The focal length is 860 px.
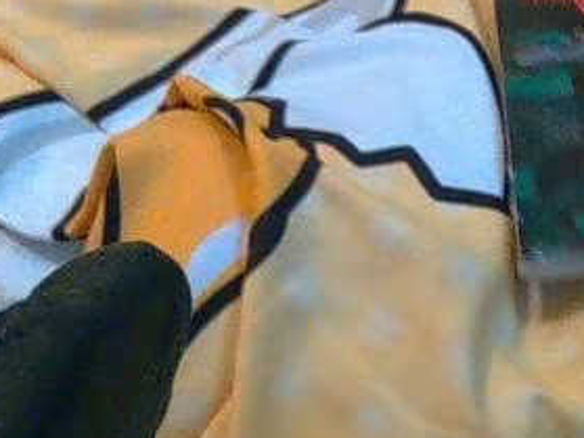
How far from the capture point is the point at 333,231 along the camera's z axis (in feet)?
0.822

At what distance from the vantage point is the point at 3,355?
76 mm

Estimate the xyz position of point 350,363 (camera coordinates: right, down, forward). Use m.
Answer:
(0.017, 0.041, 0.239)

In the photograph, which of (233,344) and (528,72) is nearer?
(233,344)

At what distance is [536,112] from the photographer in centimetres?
27.3

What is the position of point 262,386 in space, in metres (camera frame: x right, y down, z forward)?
(-0.008, 0.048, 0.243)

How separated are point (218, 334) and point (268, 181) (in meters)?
0.048

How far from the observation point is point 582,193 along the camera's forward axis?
248 millimetres

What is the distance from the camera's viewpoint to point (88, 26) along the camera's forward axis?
0.347 meters

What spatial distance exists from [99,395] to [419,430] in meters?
0.170

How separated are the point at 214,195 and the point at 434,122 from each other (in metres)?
0.079

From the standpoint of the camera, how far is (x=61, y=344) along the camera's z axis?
0.076 m

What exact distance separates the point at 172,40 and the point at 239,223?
0.393 feet

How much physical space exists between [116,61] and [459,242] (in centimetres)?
16.1

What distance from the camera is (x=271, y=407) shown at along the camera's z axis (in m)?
0.241

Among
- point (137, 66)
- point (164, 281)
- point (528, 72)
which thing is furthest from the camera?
point (137, 66)

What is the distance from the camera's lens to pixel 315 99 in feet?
0.974

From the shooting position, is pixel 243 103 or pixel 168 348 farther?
pixel 243 103

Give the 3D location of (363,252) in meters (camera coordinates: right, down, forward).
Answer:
(0.021, 0.010, 0.248)

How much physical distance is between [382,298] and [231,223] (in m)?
0.050

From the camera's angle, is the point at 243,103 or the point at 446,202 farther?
the point at 243,103

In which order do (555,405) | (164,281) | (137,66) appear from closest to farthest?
(164,281) → (555,405) → (137,66)

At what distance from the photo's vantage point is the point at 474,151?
0.276 m
